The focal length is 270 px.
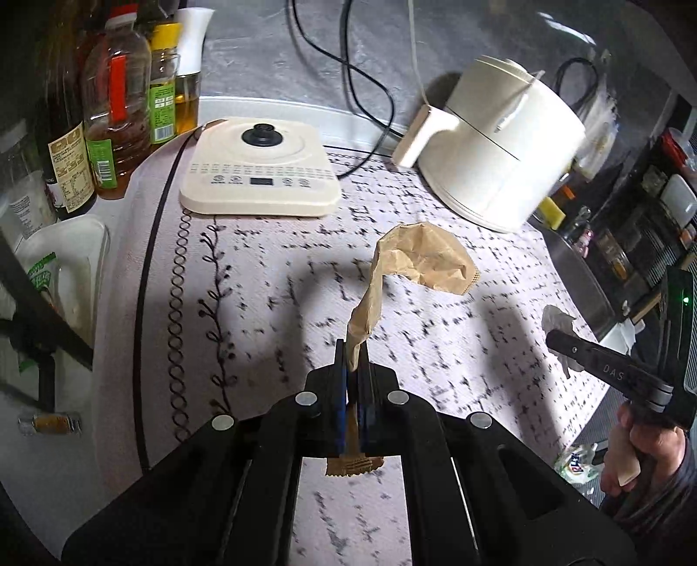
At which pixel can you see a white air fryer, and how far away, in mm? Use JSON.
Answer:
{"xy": [505, 144], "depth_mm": 281}

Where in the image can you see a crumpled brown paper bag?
(418, 257)

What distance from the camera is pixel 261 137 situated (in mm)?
297

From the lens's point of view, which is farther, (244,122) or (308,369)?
(244,122)

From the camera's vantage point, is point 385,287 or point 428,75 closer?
point 385,287

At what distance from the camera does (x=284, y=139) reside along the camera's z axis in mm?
319

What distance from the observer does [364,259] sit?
266mm

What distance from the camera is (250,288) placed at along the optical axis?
20.5cm

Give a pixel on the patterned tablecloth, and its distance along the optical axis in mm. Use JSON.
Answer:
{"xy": [270, 270], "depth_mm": 222}

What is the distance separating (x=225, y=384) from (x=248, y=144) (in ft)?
0.907

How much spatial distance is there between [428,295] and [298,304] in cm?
13.1

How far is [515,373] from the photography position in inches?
9.29

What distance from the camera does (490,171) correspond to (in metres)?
0.316

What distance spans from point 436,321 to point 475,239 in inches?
7.69

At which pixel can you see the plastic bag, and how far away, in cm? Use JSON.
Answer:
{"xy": [557, 320], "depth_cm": 20.8}

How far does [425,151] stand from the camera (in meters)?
0.419

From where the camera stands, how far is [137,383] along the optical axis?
128 mm

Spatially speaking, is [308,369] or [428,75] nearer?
[308,369]

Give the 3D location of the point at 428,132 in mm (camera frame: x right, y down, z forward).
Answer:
(118, -215, 339)

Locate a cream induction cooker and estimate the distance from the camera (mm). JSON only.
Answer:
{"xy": [262, 174], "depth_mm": 258}

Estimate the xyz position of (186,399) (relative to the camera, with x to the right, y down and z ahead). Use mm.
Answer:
(-104, 78, 137)

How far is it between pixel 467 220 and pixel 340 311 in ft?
0.952
